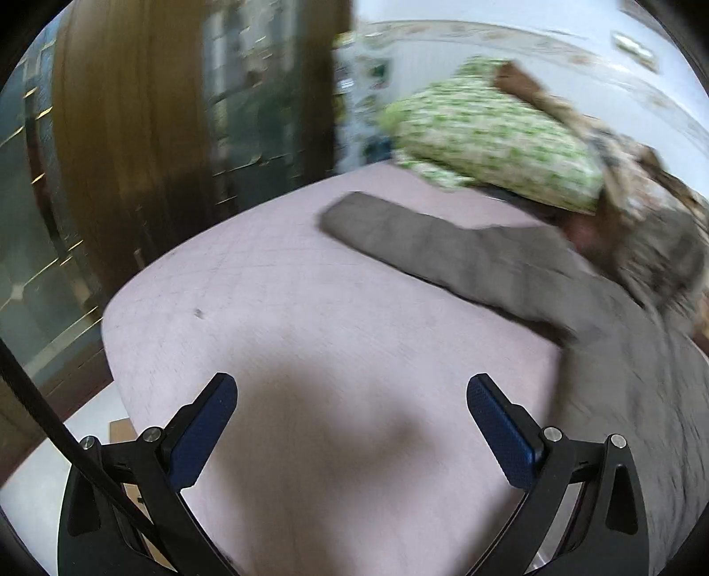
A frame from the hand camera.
Where along the depth axis is the spot at pixel (x=325, y=524), counting from the camera? Use centimeters. Roughly is fine. Leave out the unit.
12

Measured from the camera, is the spot at pixel (x=374, y=338) farther than the spot at pixel (x=411, y=509)? (Y/N)
Y

Distance between the spot at pixel (x=374, y=338) and the spot at pixel (x=292, y=309) please
Use centimeters. Roughly is fine. Leave out the unit.
9

Measure the spot at pixel (x=149, y=200) to the spot at pixel (x=325, y=524), straight line. Use centimeters. Roughly is fine. Leave out the unit.
78

How far is it from the spot at pixel (x=411, y=509) over to the spot at pixel (x=472, y=440)? Use centimeters. Roughly is fine. Leave out the unit.
7

what is distance of the spot at pixel (x=169, y=297) to the camera
Use centimeters. Roughly is fine. Leave out the unit.
27

